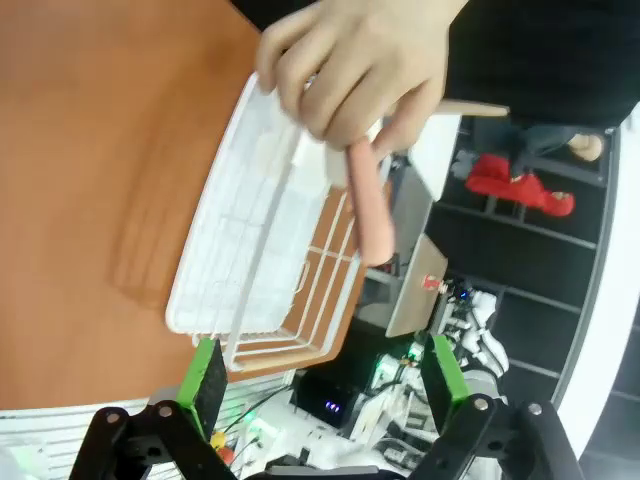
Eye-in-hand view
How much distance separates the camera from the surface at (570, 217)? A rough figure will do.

About 3.94 m

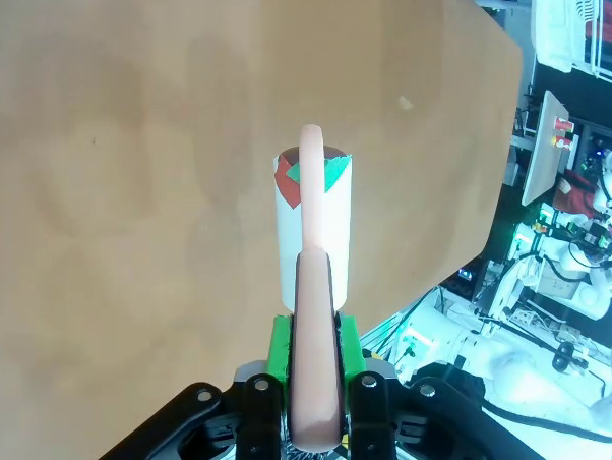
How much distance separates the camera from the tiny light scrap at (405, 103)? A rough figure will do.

About 0.46 m

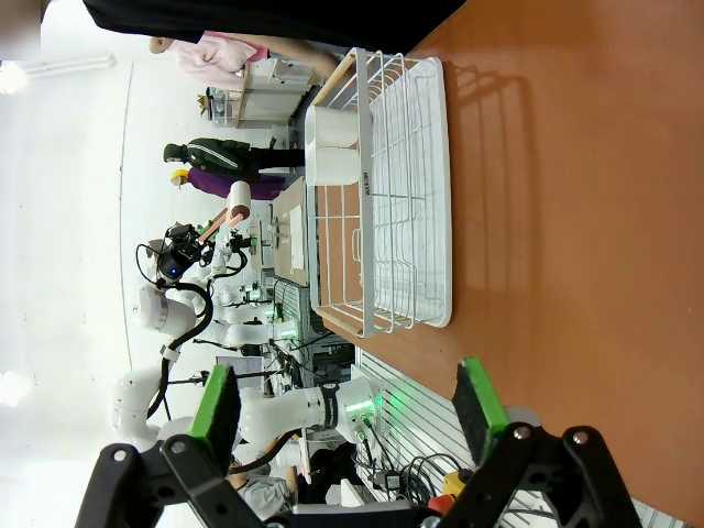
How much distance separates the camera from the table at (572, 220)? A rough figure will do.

About 0.37 m

